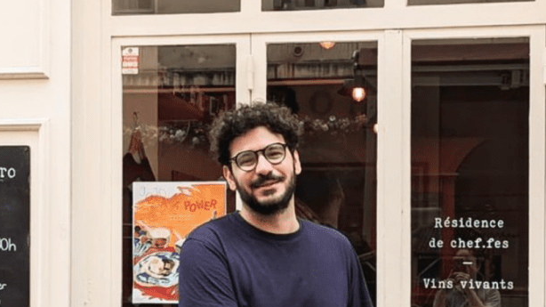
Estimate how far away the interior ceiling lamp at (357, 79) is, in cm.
308.2
